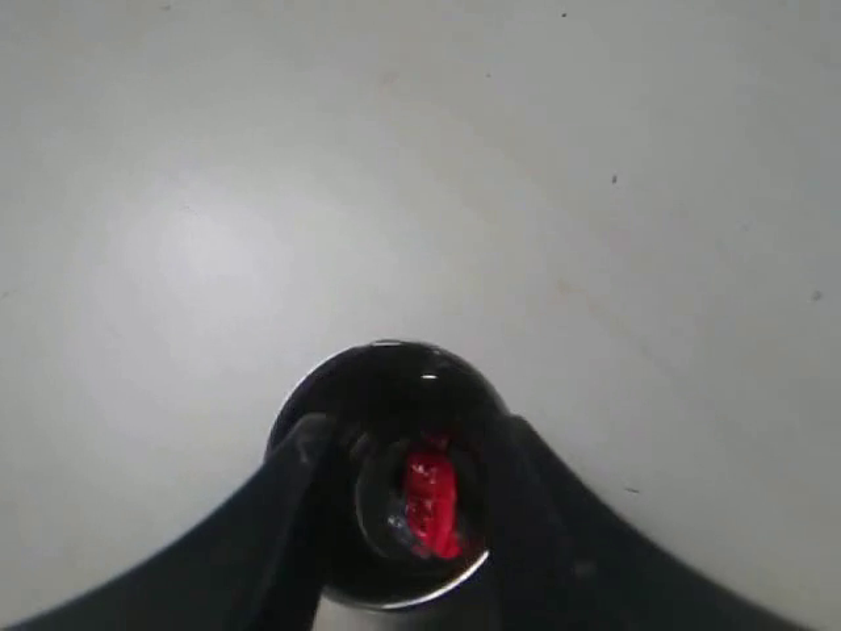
(1) Could you work out how far sideways the hand has to go to line up with the cup at (386, 381) in metres?
Solution: 0.008 metres to the left.
(2) The cup at (386, 381) — how far ahead of the fingertips along the approach axis?
(A) 0.124 metres (B) 0.013 metres (C) 0.058 metres (D) 0.028 metres
Solution: (C) 0.058 metres
